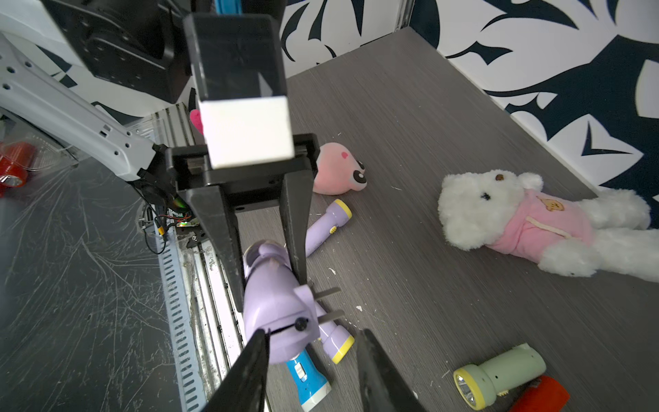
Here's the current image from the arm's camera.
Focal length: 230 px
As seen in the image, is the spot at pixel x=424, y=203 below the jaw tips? No.
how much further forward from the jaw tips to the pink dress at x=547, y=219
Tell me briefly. That'd be 9.3 inches.
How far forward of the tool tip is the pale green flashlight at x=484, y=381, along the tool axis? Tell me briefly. I'd say 4.8 inches.
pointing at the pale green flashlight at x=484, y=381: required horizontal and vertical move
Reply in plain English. 8.9 inches to the right and 9.7 inches down, then it's aligned.
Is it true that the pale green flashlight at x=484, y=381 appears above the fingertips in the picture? No.
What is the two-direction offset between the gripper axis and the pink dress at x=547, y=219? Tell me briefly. Go 13.3 inches to the right and 3.1 inches down.
